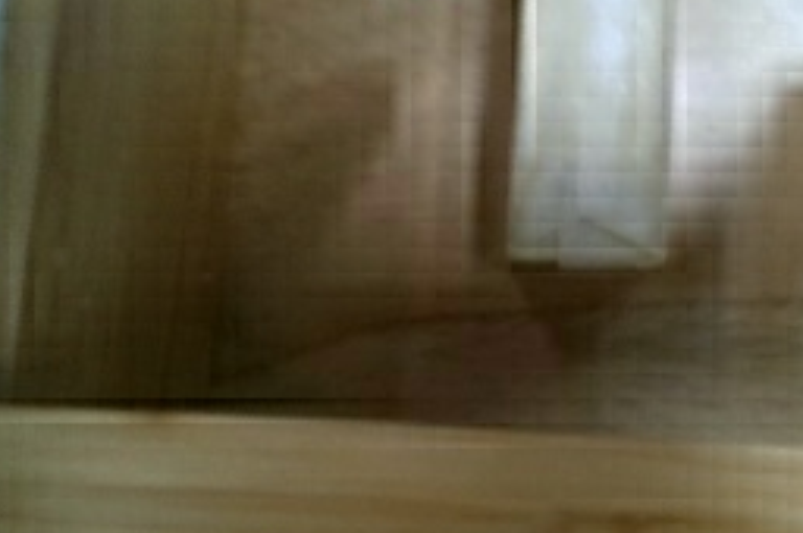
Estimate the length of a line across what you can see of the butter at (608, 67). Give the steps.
Actual size ~ 3.0 cm
Edge pixels: (520, 63), (674, 71)
Size in the image = sqrt((674 - 520)**2 + (71 - 63)**2) = 154 px
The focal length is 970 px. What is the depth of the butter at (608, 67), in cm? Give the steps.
Depth = focal length * actual size / size in the image = 970 * 3.0 / 154 = 18.9 cm
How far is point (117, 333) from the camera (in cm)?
16.2
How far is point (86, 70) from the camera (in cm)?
14.7
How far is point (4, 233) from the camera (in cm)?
13.2
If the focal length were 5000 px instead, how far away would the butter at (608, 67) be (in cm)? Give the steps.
Depth = focal length * actual size / size in the image = 5000 * 3.0 / 154 = 97.4 cm
